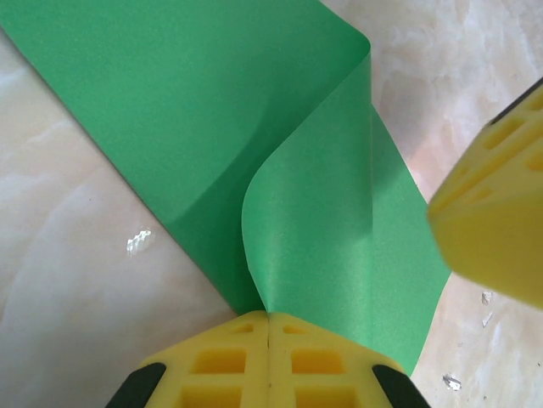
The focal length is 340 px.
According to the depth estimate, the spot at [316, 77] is 12.2 centimeters from the camera.
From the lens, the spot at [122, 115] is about 8.5 centimeters away.
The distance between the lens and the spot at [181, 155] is 9.2 centimeters.
